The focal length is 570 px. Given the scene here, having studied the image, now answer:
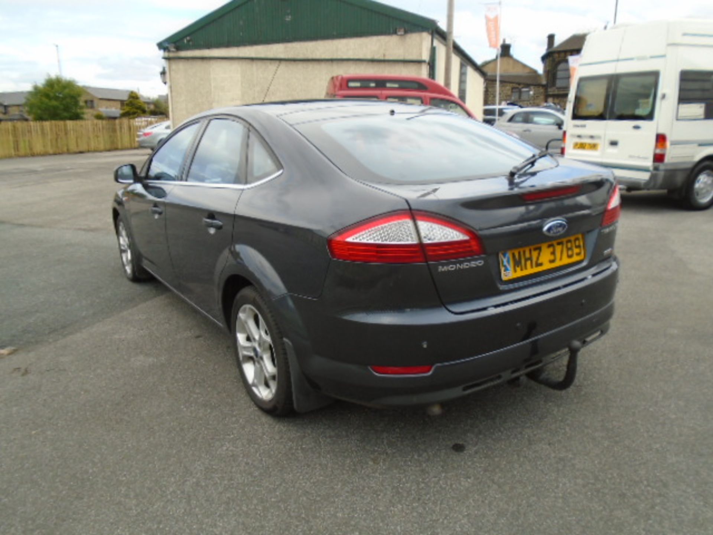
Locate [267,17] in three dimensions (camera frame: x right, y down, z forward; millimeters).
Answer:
(-3196, -9025, 20484)

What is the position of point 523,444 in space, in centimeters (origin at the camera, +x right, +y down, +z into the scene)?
(78, 83, 266)

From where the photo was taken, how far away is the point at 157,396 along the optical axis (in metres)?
3.21

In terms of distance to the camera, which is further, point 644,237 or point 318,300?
point 644,237

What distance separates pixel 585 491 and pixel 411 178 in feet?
4.95

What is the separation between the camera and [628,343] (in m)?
3.77

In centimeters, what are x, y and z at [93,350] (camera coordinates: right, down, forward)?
(-179, 57, 386)

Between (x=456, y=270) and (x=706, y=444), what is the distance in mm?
1500

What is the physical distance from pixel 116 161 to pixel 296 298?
20.9 metres

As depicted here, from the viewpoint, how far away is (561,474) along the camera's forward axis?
2.44 m

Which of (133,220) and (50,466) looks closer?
(50,466)

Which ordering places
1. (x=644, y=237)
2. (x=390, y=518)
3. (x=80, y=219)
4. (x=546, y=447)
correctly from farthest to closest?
1. (x=80, y=219)
2. (x=644, y=237)
3. (x=546, y=447)
4. (x=390, y=518)

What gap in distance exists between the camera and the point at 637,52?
28.7 ft

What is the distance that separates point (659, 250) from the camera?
640 centimetres

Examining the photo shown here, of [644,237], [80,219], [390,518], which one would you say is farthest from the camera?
[80,219]

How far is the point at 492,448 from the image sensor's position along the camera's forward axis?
2639mm

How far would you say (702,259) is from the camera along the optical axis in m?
5.99

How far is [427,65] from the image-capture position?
1898 cm

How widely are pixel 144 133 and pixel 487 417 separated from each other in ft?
71.5

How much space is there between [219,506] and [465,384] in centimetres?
112

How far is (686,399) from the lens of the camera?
119 inches

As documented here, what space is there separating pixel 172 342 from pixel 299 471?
184 cm

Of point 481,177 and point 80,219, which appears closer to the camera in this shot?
point 481,177
